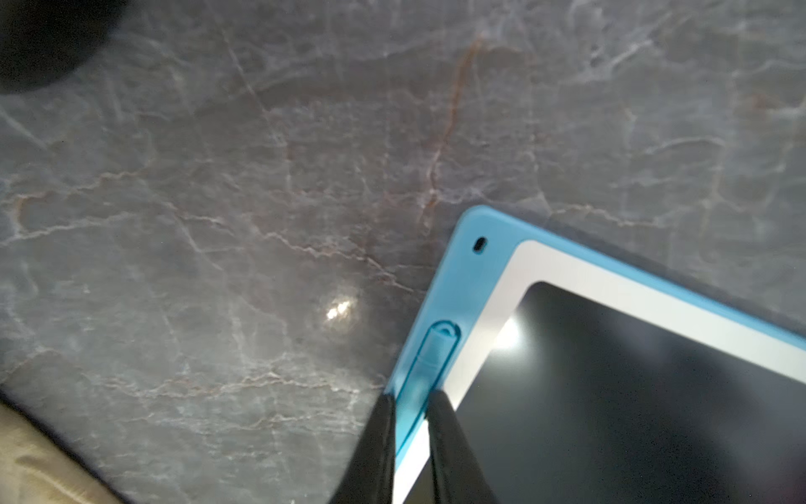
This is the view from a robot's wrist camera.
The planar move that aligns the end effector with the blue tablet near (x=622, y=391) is 68 millimetres to the right and 11 millimetres up.
